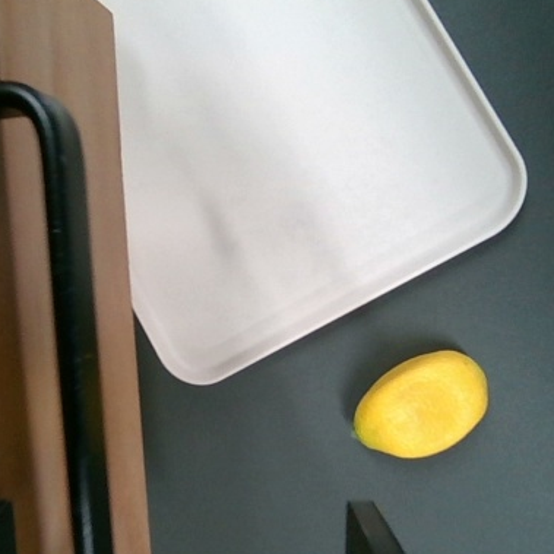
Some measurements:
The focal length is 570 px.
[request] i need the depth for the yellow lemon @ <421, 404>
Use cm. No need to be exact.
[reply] About 34 centimeters.
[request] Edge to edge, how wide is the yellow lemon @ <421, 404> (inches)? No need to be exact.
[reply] About 2 inches.
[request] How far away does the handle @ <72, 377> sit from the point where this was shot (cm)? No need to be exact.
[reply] About 16 centimeters.
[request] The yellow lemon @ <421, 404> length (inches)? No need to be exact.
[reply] About 3 inches.
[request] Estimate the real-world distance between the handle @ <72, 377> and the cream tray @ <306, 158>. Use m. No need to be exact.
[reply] About 0.27 meters.
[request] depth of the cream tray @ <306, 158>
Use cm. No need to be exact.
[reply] About 38 centimeters.
